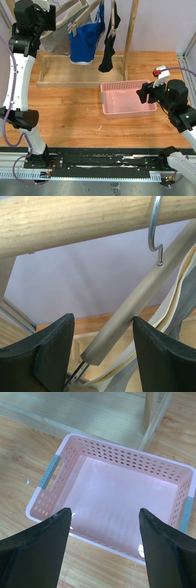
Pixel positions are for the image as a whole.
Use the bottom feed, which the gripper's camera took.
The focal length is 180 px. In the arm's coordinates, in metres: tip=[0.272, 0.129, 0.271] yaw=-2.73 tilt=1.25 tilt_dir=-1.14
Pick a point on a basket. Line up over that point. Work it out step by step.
Basket: pixel (132, 453)
Spot straight below the gripper: (116, 541)
Error right in the image: about 0.039 m
Error up in the image: about 0.176 m
Image right, in the arm's axes = (cos(yaw), sin(yaw)) = (cos(-2.73), sin(-2.73)) = (-0.916, -0.400)
Image up, in the arm's axes = (-sin(yaw), cos(yaw)) = (0.400, -0.916)
Move = error right * image right + error up * image up = 0.039 * (-0.916, -0.400) + 0.176 * (0.400, -0.916) = (0.035, -0.177) m
Target = tip + move = (0.272, 0.129) + (0.035, -0.177) = (0.307, -0.048) m
Length of the move = sqrt(0.035^2 + (-0.177)^2) = 0.180 m
Lined up before the move (within 0.02 m)? 0.180 >= 0.02, so no
